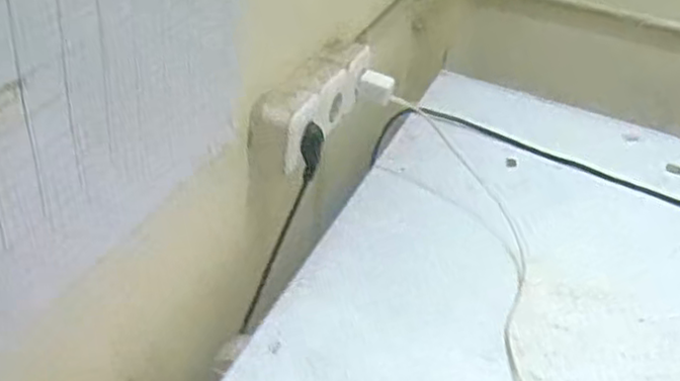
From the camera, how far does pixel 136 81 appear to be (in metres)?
0.561

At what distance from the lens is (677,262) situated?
0.952 metres

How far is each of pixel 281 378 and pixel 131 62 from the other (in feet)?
1.147

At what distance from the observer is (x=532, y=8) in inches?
58.43

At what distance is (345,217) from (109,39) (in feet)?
1.657

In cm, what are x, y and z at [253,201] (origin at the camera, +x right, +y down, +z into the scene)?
(-10.2, 1.3, 86.2)

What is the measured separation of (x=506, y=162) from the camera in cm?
109.5

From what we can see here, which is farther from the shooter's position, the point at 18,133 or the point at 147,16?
the point at 147,16

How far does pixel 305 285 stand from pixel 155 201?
0.250 metres

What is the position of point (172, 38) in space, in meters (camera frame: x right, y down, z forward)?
(-0.135, -0.122, 0.590)

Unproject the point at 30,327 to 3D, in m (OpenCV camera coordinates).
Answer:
(-0.227, 0.101, 0.536)

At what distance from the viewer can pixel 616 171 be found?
1.157 meters

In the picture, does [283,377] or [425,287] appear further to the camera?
[425,287]

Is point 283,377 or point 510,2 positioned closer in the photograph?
point 283,377

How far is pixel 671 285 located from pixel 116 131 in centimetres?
70.2

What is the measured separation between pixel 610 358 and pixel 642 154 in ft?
1.541

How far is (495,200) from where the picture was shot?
100.0 centimetres

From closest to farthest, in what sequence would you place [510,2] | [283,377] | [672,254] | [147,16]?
[147,16]
[283,377]
[672,254]
[510,2]

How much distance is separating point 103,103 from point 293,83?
32.7 cm

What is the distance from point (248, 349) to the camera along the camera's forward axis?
756 millimetres

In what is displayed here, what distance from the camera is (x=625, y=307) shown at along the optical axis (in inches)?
34.32

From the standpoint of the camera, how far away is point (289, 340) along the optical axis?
0.771 meters

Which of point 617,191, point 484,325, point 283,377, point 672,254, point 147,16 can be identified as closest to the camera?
point 147,16
